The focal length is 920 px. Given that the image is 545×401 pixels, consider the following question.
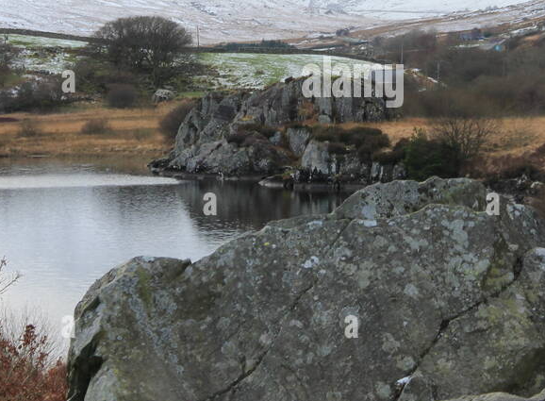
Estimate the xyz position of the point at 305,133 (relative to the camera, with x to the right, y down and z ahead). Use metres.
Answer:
(2.90, -5.76, 79.34)

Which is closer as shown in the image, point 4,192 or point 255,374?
point 255,374

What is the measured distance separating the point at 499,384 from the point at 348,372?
5.62 ft

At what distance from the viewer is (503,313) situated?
11.1m

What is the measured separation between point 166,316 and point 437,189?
7658 millimetres

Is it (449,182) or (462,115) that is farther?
(462,115)

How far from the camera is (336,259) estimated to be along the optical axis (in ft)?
38.9

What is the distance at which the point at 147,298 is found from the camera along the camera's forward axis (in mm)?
11628

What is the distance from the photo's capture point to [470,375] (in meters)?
10.5

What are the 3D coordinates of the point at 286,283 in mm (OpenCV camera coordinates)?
(182, 1033, 11719)

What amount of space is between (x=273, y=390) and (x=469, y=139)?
180 ft

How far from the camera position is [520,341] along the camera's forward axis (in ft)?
35.3

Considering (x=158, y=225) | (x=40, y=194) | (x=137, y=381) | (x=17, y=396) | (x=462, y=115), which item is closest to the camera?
(x=137, y=381)

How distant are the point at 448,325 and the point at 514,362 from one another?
90 cm

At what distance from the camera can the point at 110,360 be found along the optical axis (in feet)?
35.6

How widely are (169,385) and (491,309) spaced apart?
3890 mm

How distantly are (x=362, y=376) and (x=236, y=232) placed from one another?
124 ft

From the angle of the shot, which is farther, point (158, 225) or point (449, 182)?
point (158, 225)

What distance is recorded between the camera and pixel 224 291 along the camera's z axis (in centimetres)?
1173

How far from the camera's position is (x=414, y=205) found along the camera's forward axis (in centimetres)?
1778

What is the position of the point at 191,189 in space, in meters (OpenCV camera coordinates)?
(-6.00, -0.89, 70.38)

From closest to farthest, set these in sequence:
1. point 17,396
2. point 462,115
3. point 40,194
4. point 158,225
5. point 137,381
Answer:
point 137,381, point 17,396, point 158,225, point 40,194, point 462,115

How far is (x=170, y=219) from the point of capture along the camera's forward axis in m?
54.3
